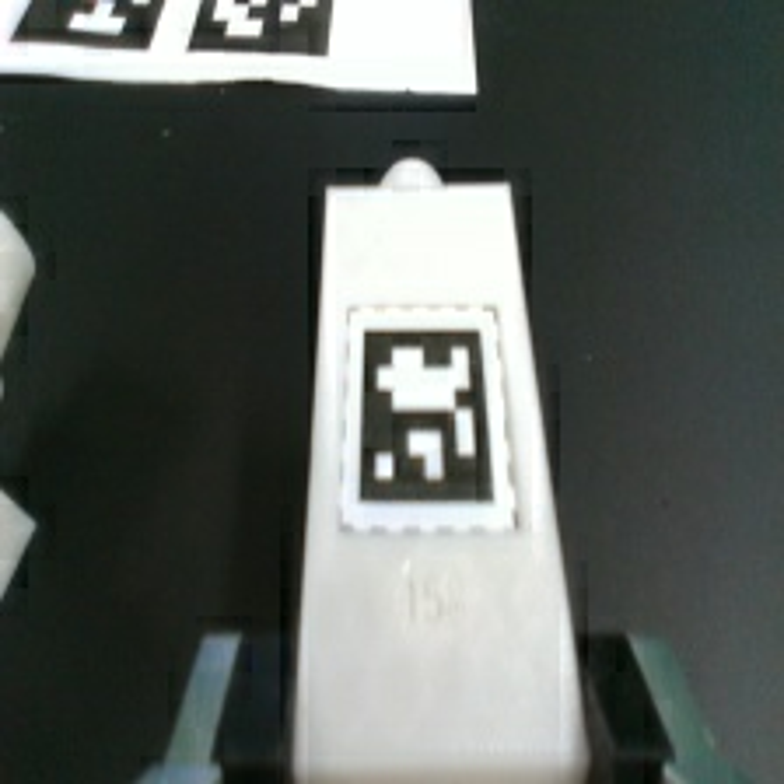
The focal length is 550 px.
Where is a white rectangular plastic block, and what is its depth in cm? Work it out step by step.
Location: (435, 642)
Endpoints: (313, 477), (547, 477)
Apparent size = 547 - 313 = 234 px
Real size ≈ 3.1 cm
Distance from the camera = focal length * real size / apparent size = 550 * 3.1 / 234 = 7.3 cm
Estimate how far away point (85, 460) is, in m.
0.124
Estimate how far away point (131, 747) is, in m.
0.100
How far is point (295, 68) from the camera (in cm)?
18.7
